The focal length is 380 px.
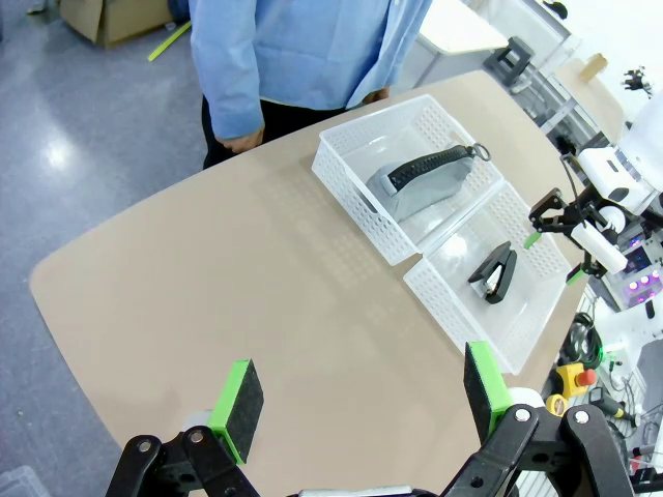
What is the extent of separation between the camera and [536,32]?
2.92 metres

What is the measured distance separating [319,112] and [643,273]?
2.31 meters

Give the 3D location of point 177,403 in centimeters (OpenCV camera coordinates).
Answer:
(-16.9, 16.1, 36.1)

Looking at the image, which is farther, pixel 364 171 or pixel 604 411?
pixel 604 411

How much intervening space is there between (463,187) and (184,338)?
54.9 centimetres

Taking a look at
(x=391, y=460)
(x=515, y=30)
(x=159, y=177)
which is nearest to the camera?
(x=391, y=460)

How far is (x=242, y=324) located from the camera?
1.400ft

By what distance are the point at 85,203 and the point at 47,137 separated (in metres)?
0.45

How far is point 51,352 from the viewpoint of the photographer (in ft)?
3.26

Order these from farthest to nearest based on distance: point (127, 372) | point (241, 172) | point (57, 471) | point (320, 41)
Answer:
point (57, 471), point (320, 41), point (241, 172), point (127, 372)

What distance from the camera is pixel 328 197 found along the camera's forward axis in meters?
0.55

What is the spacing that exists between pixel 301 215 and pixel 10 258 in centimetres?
129.1

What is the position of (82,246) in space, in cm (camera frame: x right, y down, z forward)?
(-30.4, -0.9, 38.5)

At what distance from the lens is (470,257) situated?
0.61 meters

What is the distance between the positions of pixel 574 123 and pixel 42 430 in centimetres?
416.1

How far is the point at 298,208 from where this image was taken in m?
0.52

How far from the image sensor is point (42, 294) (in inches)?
13.47

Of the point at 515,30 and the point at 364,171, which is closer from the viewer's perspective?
the point at 364,171

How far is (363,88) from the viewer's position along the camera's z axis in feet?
2.23

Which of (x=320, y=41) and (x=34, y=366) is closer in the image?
(x=320, y=41)

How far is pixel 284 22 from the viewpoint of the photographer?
507 millimetres

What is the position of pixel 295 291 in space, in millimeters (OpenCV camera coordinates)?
(-48, 46, 470)

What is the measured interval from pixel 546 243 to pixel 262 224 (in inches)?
19.83
